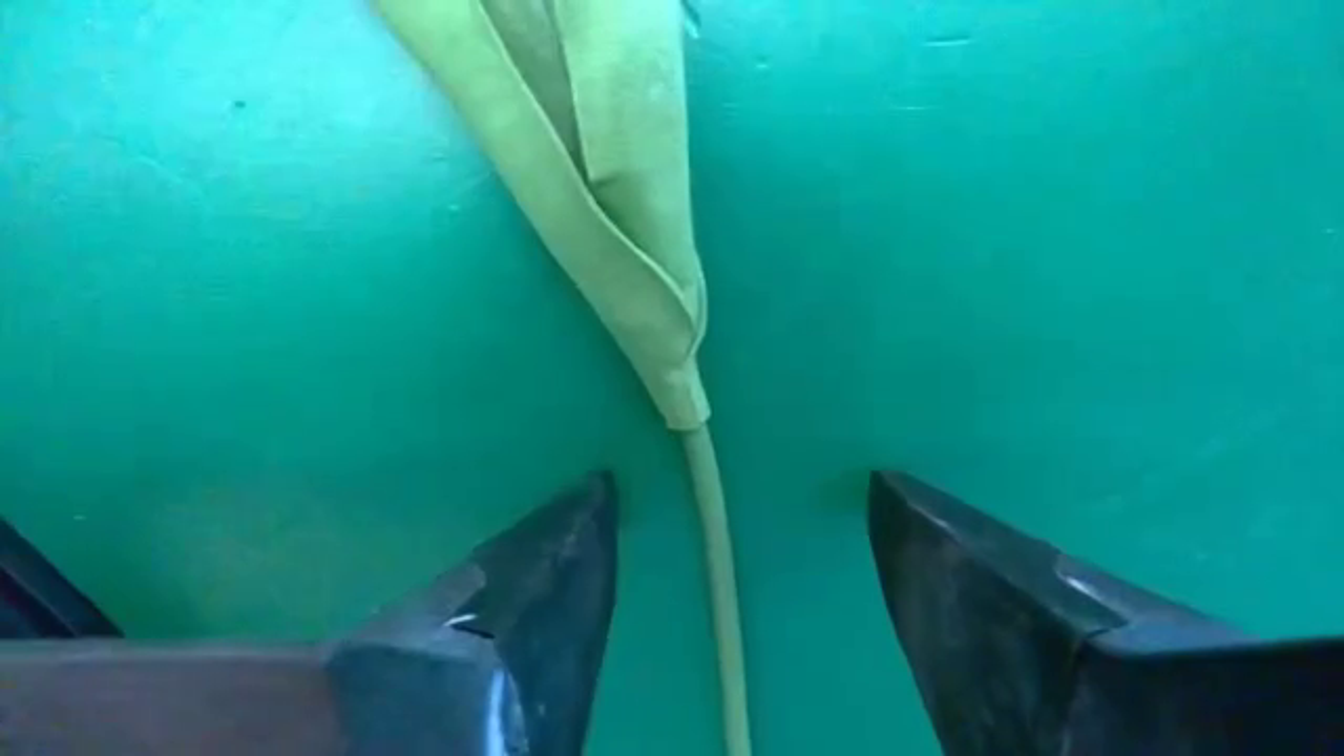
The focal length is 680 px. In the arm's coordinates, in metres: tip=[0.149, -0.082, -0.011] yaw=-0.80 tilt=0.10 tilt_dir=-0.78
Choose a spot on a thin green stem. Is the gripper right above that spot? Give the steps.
Thin green stem: at (715, 578)
Going straight down, the gripper lands at: (741, 502)
Error right in the picture ≈ -0.005 m
Error up in the picture ≈ -0.012 m
Picture right, in the arm's axes = (cos(yaw), sin(yaw)) = (cos(-0.80), sin(-0.80)) = (0.697, -0.717)
Picture up, in the arm's axes = (-sin(yaw), cos(yaw)) = (0.717, 0.697)
Move = error right · picture right + error up · picture up = -0.005 · (0.697, -0.717) + (-0.012) · (0.717, 0.697) = (-0.012, -0.005) m
New position = tip + move = (0.149, -0.082) + (-0.012, -0.005) = (0.137, -0.087) m
Length of the move = √((-0.012)² + (-0.005)²) = 0.013 m
Lined up (within 0.02 m)? 0.013 < 0.02, so yes
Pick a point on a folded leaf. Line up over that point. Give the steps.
Folded leaf: at (610, 190)
Going straight down, the gripper lands at: (741, 502)
Error right in the picture ≈ -0.019 m
Error up in the picture ≈ 0.049 m
Picture right, in the arm's axes = (cos(yaw), sin(yaw)) = (cos(-0.80), sin(-0.80)) = (0.697, -0.717)
Picture up, in the arm's axes = (-sin(yaw), cos(yaw)) = (0.717, 0.697)
Move = error right · picture right + error up · picture up = -0.019 · (0.697, -0.717) + 0.049 · (0.717, 0.697) = (0.022, 0.048) m
New position = tip + move = (0.149, -0.082) + (0.022, 0.048) = (0.171, -0.034) m
Length of the move = √(0.022² + 0.048²) = 0.053 m
Lined up to begin with (within 0.02 m)? 0.053 ≥ 0.02, so no
